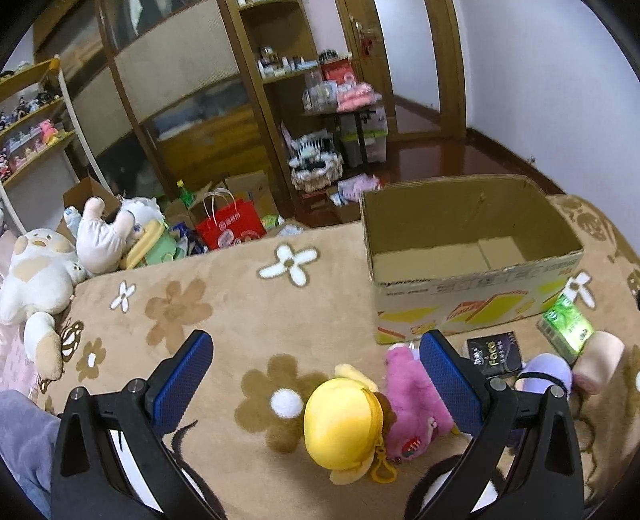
Input: Which one is farther, camera-wise: the spot at (455, 448) or the spot at (443, 331)? Format: JSON
Output: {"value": "spot at (443, 331)"}
Input: Locate the yellow plush pouch and estimate the distance from the camera (cm). Format: JSON
Output: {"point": [340, 424], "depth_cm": 16.8}
Input: Where in the image can you see the black pack? Format: JSON
Output: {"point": [494, 356]}
Input: Is the red bag in excess of 200 centimetres from the lens? Format: JSON
Output: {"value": false}
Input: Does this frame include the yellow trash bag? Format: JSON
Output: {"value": false}
Input: Where in the image can you see the empty open cardboard box? Format: JSON
Output: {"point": [472, 256]}
